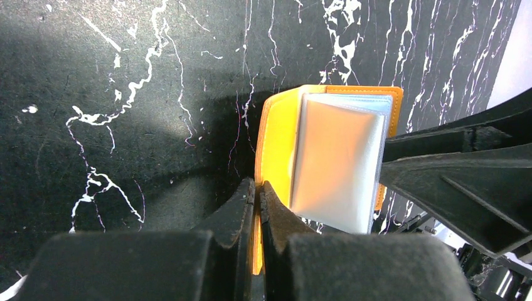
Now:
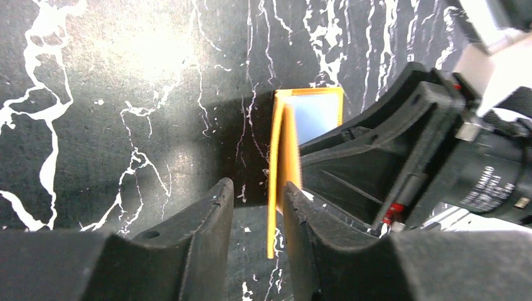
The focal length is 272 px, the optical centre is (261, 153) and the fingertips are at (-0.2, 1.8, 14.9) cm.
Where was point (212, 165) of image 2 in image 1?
[198, 180]
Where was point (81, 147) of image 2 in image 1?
[8, 174]
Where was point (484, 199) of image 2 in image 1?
out of view
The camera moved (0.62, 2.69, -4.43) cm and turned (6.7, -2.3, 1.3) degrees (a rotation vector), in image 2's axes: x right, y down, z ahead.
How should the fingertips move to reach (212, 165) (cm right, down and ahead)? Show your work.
Match in image 1: (198, 180)
Lens distortion: small
Corrected for the turn = (198, 180) rotated by (-6.7, 2.3, -1.3) degrees = (209, 214)
Disparity in y = 214 - 165 = 49 px
Pixels from centre = 214 - 153 = 61 px
Depth = (focal length * move down - pixels from centre * move ahead) / disparity = (272 * 2.69 - 61 * (-4.43)) / 49 = (731.68 - (-270.23)) / 49 = 1001.91 / 49 = 20.4 cm
Right of the camera = (x - centre x) * depth / focal length = (212 - 261) * 20.4 / 272 = -3.7 cm
Down from the camera = (y - centre y) * depth / focal length = (165 - 153) * 20.4 / 272 = 0.9 cm
Offset = (right, down, depth) - fingertips = (-3.7, 0.9, 20.4) - (-0.2, 1.8, 14.9) = (-3.5, -0.9, 5.5) cm
Would closing now pinch that exact spot? no
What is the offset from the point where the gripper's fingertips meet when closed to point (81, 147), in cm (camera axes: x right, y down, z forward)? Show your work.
Match in image 1: (8, 174)
Lens distortion: small
Corrected for the turn = (8, 174) rotated by (-6.7, 2.3, -1.3) degrees = (25, 211)
Disparity in y = 211 - 147 = 64 px
Pixels from centre = 211 - 153 = 58 px
Depth = (focal length * move down - pixels from centre * move ahead) / disparity = (272 * 2.69 - 58 * (-4.43)) / 64 = (731.68 - (-256.94)) / 64 = 988.62 / 64 = 15.4 cm
Right of the camera = (x - centre x) * depth / focal length = (81 - 261) * 15.4 / 272 = -10.2 cm
Down from the camera = (y - centre y) * depth / focal length = (147 - 153) * 15.4 / 272 = -0.3 cm
Offset = (right, down, depth) - fingertips = (-10.2, -0.3, 15.4) - (-0.2, 1.8, 14.9) = (-10.0, -2.1, 0.5) cm
Would closing now pinch that exact spot? no
